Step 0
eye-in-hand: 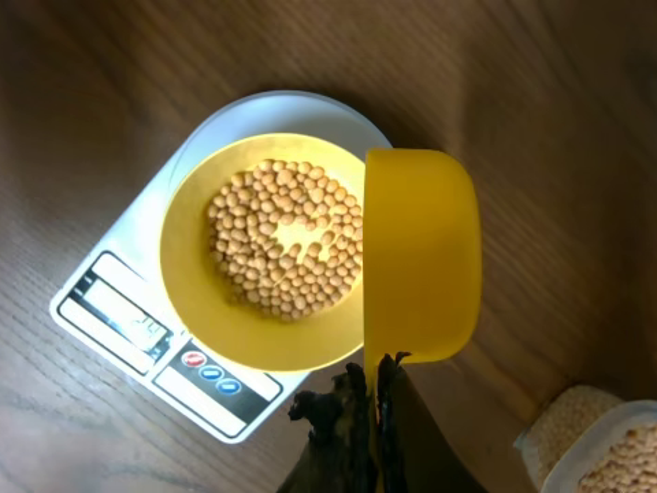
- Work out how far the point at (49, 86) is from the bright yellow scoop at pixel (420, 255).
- 0.269m
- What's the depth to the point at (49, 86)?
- 0.275m
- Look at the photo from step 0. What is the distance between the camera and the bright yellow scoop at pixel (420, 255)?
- 0.109m
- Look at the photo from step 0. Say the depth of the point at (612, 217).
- 0.311m
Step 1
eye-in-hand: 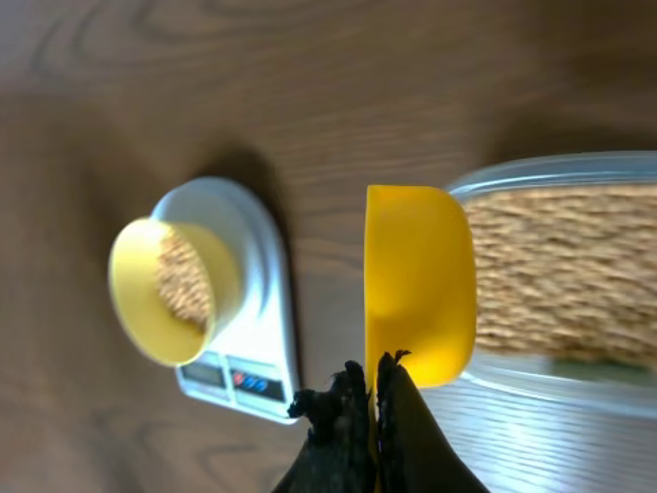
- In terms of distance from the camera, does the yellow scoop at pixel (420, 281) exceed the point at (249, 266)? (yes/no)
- no
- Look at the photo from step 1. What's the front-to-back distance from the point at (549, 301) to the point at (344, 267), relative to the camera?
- 0.128m
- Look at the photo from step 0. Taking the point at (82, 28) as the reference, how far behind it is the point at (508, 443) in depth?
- 0.068m
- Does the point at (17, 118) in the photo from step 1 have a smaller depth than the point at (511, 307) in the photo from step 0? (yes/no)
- no
